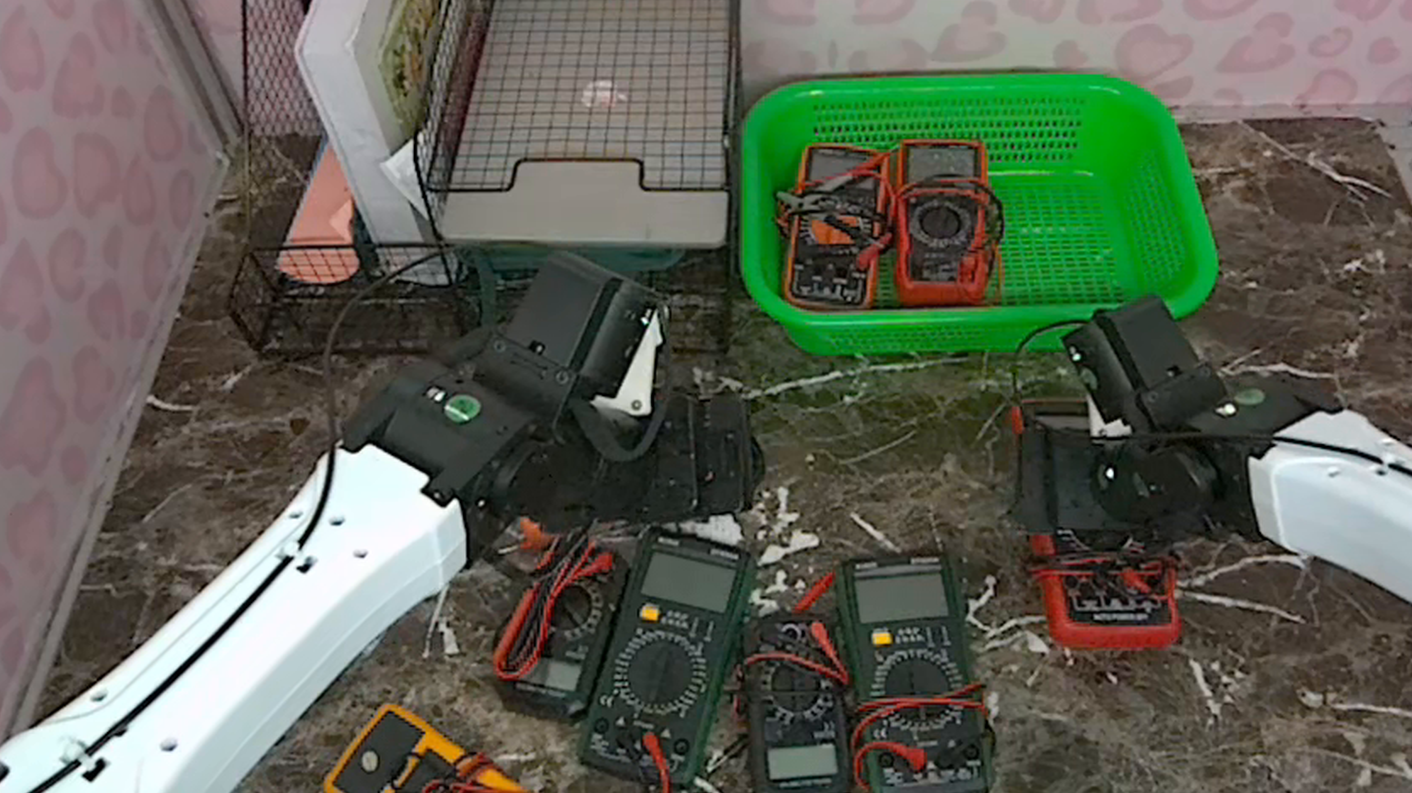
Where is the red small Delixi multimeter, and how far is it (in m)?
(941, 188), 1.096 m
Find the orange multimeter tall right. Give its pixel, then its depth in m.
(838, 205), 1.098 m
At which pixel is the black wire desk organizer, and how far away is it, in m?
(419, 77), 1.000 m
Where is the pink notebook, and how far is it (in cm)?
(326, 246), 104.8 cm
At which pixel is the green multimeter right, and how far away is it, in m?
(922, 727), 0.832 m
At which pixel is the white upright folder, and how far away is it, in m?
(375, 43), 0.965 m
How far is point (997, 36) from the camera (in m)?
1.205
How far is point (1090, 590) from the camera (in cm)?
84.9
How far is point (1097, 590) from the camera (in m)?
0.848
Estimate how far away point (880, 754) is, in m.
0.822
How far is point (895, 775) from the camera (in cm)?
81.3
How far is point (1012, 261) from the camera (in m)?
1.123
